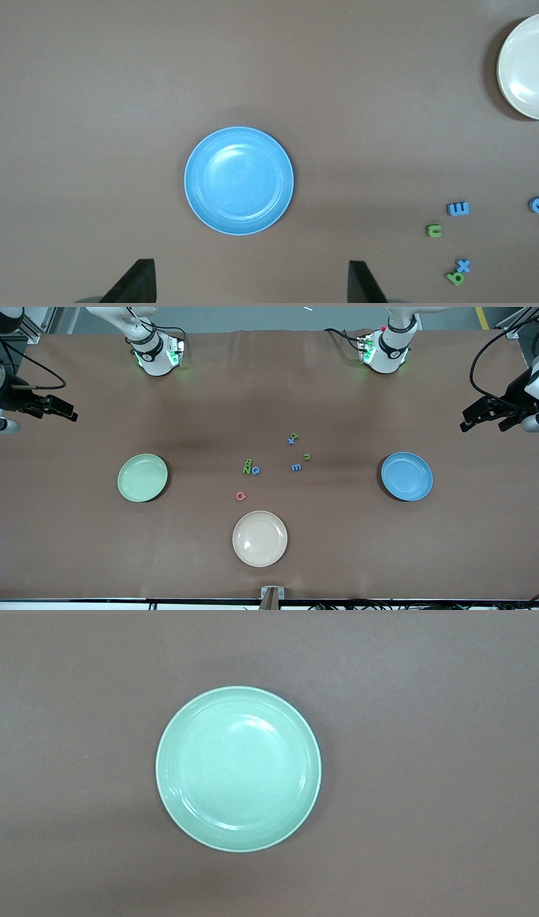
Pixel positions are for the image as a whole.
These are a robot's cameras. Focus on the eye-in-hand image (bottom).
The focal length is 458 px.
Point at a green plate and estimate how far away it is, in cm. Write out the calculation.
Pixel: (239, 770)
Edge pixels: (154, 769), (321, 769)
Apparent span = 321 - 154 = 167 px
True span ≈ 19.9 cm
Depth = focal length × true span / apparent span = 458 × 19.9 / 167 = 54.6 cm
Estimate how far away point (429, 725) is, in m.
0.556
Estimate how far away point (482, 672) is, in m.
0.541
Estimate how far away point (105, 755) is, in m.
0.570
